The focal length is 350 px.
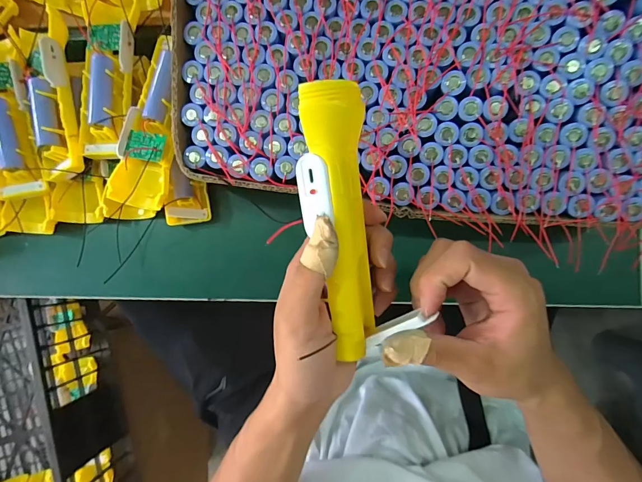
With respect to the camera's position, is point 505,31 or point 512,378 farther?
point 505,31

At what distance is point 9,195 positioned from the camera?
0.323 metres

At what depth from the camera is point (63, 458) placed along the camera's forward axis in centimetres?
45.4

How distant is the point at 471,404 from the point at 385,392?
0.348 feet

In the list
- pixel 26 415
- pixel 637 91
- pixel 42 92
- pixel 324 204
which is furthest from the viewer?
pixel 26 415

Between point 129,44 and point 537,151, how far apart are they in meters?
0.368

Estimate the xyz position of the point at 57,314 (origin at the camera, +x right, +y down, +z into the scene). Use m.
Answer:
(-0.421, 0.118, 0.559)

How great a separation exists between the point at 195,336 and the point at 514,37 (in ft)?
1.568

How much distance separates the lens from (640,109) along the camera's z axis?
9.99 inches

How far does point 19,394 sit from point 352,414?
577 millimetres

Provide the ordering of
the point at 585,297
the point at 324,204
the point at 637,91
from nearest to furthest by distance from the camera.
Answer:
the point at 324,204 → the point at 637,91 → the point at 585,297

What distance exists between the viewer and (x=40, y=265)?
0.370 m

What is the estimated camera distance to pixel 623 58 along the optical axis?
0.832 ft

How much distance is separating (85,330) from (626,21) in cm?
73.6

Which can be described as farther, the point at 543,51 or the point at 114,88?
the point at 114,88

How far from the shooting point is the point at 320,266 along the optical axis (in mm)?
189

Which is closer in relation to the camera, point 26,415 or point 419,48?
point 419,48

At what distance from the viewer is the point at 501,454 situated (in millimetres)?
367

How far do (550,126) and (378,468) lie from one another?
35.0 centimetres

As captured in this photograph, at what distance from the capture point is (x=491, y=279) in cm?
19.4

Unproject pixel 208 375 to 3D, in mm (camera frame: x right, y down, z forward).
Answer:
(-151, 181, 470)

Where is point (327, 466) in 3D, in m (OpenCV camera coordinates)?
(0.007, 0.240, 0.372)

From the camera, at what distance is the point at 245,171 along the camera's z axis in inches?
10.77
